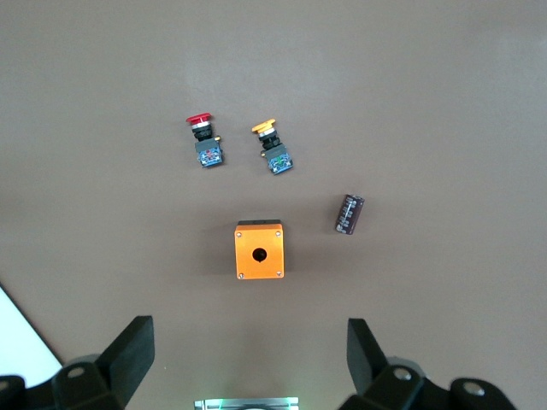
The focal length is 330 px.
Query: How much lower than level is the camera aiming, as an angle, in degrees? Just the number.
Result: 78
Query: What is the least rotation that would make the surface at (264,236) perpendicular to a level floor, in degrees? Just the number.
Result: 87
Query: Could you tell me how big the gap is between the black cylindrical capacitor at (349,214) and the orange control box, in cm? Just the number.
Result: 9.1
